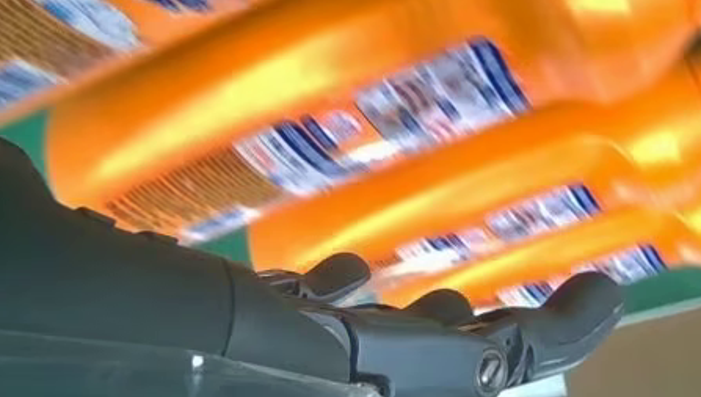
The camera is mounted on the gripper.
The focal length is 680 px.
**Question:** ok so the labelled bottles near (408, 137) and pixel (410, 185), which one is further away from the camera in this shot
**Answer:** Pixel (410, 185)

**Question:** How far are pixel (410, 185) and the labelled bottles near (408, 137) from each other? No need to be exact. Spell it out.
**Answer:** Two inches

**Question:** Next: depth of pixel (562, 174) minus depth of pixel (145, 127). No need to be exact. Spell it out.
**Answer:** Two inches

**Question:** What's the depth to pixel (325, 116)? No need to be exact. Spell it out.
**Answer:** Ten inches

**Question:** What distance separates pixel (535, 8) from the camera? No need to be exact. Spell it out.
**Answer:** Nine inches

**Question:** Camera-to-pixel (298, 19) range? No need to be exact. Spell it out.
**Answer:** Nine inches

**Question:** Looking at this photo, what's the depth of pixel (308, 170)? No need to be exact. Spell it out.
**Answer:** Eleven inches

